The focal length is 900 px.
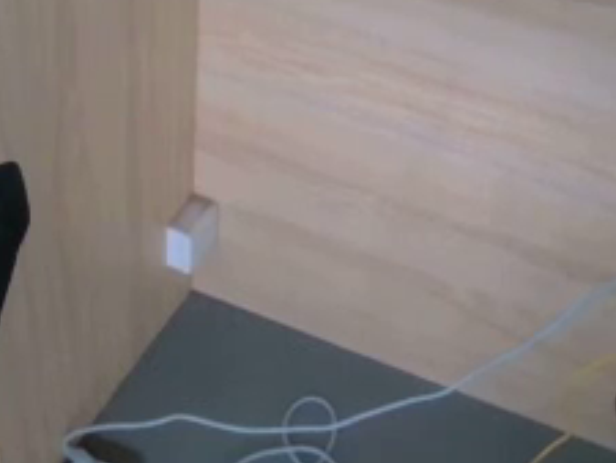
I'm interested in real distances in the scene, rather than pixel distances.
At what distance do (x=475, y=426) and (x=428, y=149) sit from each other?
1.492ft

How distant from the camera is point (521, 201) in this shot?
109.5cm

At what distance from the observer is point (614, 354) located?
1.208 meters

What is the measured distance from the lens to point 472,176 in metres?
1.097

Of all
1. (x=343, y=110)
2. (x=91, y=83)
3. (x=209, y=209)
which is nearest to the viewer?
(x=91, y=83)

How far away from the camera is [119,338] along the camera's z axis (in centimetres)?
124.8

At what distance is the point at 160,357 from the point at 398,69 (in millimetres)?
606

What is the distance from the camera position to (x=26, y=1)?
75.7 centimetres

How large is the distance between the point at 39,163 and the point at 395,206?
47.4cm

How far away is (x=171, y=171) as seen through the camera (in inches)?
46.11

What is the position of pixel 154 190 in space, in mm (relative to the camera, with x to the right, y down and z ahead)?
(-193, -51, 1151)

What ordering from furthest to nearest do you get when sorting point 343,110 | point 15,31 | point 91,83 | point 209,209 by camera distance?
point 209,209, point 343,110, point 91,83, point 15,31

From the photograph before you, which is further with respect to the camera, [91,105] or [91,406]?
[91,406]

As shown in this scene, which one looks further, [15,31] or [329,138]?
[329,138]

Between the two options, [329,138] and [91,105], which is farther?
[329,138]

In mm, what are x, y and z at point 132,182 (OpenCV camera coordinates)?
(-208, -58, 1083)

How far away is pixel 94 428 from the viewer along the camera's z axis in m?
1.286

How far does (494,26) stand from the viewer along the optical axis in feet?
3.138

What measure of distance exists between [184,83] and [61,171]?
0.238 m

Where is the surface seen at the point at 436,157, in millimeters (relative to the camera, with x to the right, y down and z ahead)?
(159, -89, 1096)

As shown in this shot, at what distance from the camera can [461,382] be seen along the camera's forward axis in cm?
134.4

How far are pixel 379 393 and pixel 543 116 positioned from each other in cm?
52.2

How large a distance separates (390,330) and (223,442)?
291mm
